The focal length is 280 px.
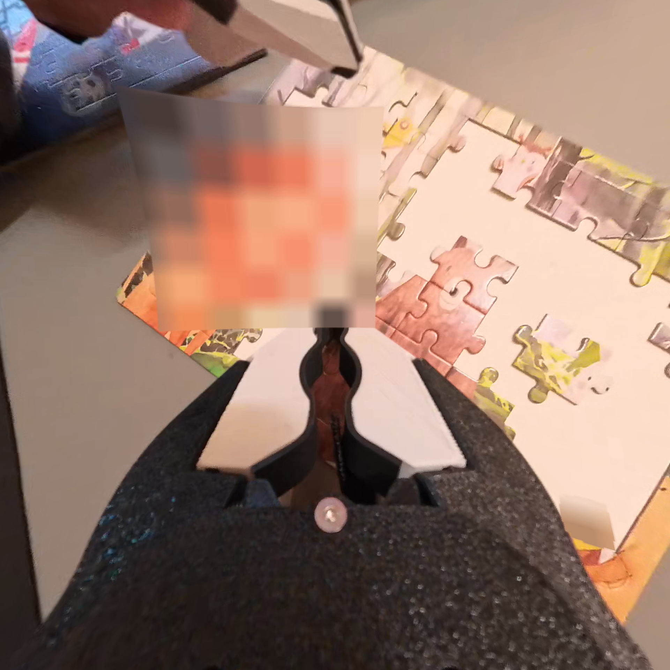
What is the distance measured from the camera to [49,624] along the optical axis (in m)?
0.042

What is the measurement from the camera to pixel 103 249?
0.178 meters

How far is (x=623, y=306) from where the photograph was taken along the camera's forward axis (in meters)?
0.140

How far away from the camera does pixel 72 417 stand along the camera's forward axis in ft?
0.541

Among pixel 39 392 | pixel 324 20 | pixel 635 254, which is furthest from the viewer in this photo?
pixel 39 392

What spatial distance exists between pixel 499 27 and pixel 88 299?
0.299m

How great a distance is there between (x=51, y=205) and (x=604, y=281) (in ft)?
1.096

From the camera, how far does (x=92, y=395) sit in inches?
6.52

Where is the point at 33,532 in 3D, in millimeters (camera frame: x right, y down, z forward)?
(-169, 111, 158)

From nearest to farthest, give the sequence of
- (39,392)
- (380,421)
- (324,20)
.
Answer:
(380,421), (324,20), (39,392)

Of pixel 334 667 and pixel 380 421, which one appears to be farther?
pixel 380 421

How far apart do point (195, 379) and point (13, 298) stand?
13.8 centimetres

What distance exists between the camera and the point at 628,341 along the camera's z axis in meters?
0.138

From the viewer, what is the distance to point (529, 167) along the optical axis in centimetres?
15.5

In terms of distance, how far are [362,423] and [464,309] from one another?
104mm

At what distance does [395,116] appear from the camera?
0.168 metres

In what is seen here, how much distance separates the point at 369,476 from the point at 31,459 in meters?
0.211

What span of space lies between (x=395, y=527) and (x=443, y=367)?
0.354 ft

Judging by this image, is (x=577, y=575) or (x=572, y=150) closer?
(x=577, y=575)

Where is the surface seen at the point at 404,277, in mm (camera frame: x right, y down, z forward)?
(38, -31, 155)

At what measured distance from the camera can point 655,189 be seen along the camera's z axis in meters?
0.146

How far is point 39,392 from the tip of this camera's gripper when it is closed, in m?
0.185

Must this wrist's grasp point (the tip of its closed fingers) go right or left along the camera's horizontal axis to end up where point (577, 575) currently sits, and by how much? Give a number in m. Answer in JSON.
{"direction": "right", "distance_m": 0.041}

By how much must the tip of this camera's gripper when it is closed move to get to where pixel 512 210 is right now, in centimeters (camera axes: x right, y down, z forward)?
(9.7, -5.3, 0.1)

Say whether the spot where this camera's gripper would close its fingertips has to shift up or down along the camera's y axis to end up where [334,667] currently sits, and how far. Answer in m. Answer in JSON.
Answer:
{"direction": "down", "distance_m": 0.058}

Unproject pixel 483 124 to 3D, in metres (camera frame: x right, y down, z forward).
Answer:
(0.085, -0.121, 0.161)

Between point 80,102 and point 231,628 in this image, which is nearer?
point 231,628
